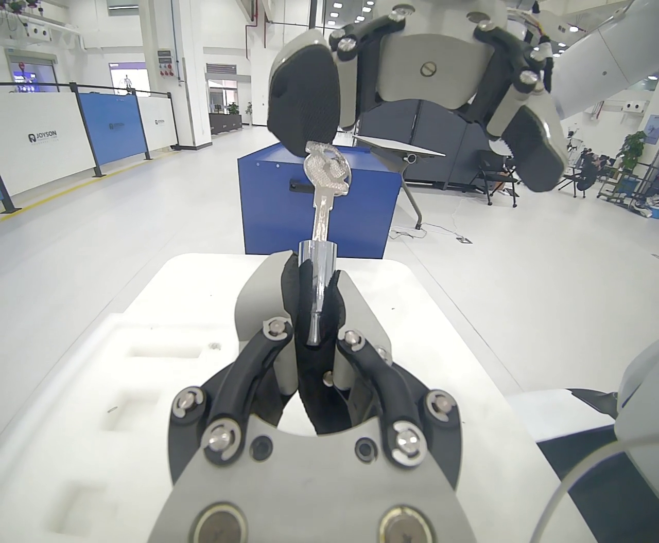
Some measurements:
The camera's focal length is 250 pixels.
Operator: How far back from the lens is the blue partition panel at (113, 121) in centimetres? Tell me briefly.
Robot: Roughly 351.9 cm.
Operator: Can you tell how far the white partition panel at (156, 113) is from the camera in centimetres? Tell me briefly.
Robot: The white partition panel at (156, 113) sits about 452.7 cm away.
